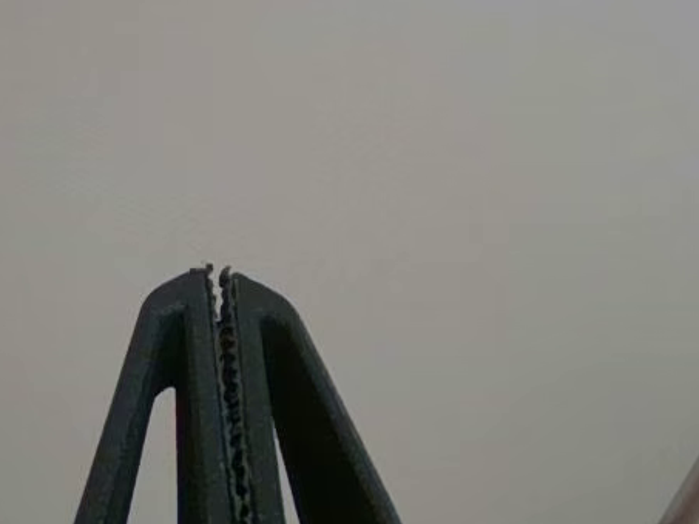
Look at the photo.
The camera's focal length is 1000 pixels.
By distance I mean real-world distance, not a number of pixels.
> So how far is the spot at (175,33) from the spot at (477,236)?
approximately 0.174 m
> How far away from the viewer does the spot at (477,236) sit?
approximately 0.495 m
> In this picture, how far from the camera is the spot at (400,236)?
approximately 0.487 m
> What's the range from the camera to the spot at (371,211)?
approximately 0.476 m
> Depth estimate for the spot at (175,33), please.
approximately 0.410 m
> How much distance separates the camera from the spot at (414,455)?
approximately 0.575 m
> i need the depth for the spot at (394,53)
approximately 0.434 m
